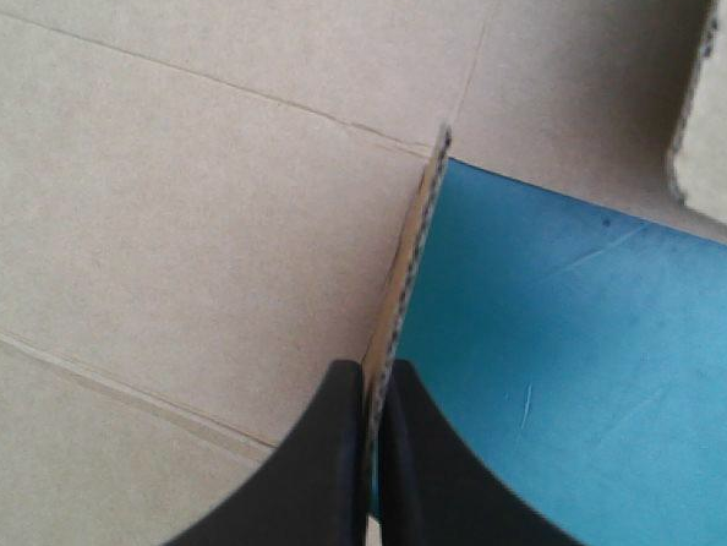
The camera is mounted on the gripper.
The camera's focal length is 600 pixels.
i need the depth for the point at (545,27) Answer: about 6.3 inches
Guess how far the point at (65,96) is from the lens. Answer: about 7.5 inches
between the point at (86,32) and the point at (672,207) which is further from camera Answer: the point at (86,32)
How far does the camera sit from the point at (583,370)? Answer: about 6.7 inches
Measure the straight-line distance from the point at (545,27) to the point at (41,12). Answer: about 6.1 inches
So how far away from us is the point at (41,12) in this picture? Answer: about 7.5 inches
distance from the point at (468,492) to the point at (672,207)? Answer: about 4.6 inches
